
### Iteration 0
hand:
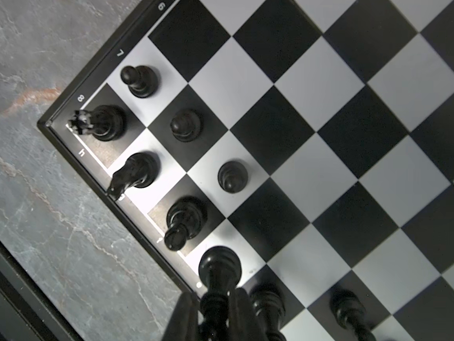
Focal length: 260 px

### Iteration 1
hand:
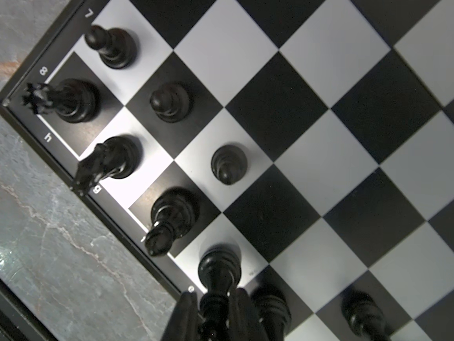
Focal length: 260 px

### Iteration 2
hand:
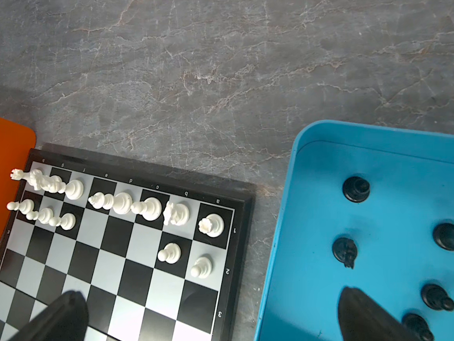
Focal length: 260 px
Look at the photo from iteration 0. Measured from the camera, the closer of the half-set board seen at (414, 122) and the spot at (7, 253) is the half-set board seen at (414, 122).
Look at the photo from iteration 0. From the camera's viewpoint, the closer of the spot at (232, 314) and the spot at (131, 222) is the spot at (232, 314).
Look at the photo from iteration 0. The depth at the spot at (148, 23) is 131 millimetres.
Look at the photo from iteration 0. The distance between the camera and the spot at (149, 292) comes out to 171 millimetres.
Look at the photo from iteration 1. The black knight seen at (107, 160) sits 98 millimetres from the camera.
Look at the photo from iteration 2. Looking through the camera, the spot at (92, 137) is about 307 millimetres away.
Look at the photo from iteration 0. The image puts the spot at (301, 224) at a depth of 145 millimetres.
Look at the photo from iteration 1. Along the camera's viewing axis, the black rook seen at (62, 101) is 98 millimetres out.
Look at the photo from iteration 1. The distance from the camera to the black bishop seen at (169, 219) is 107 millimetres.
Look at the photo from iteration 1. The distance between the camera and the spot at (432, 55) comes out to 108 millimetres.
